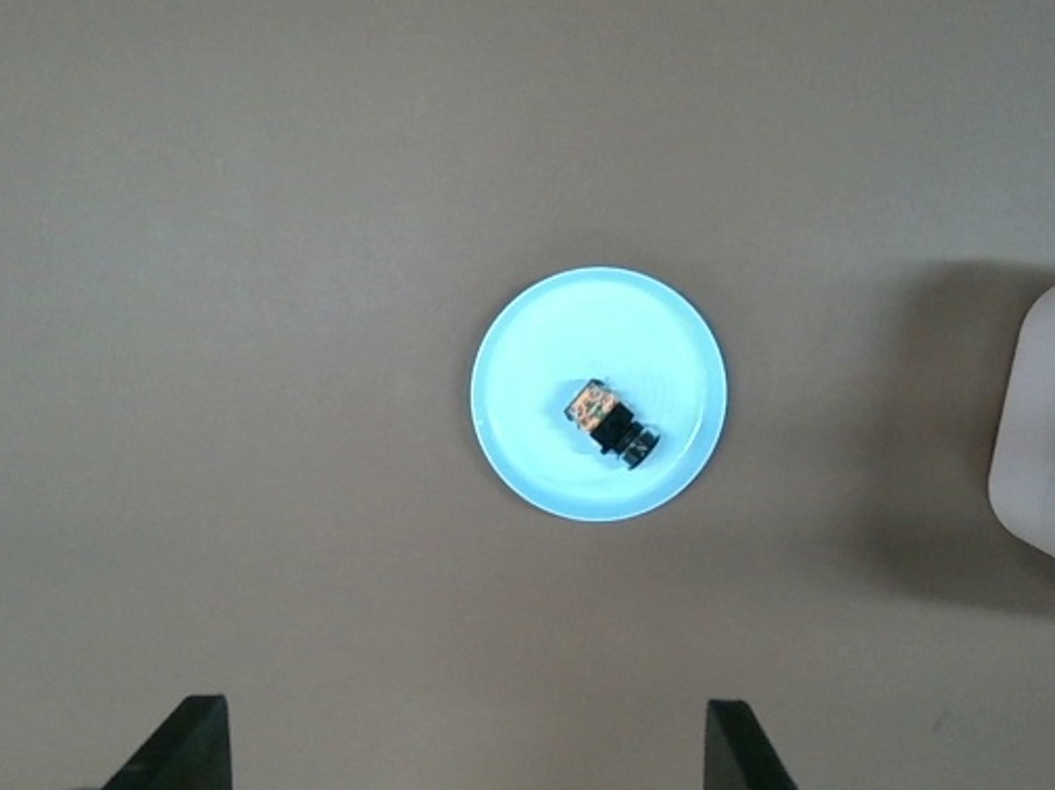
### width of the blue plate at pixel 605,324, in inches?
7.3 in

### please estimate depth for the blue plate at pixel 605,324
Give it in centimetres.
59.4 cm

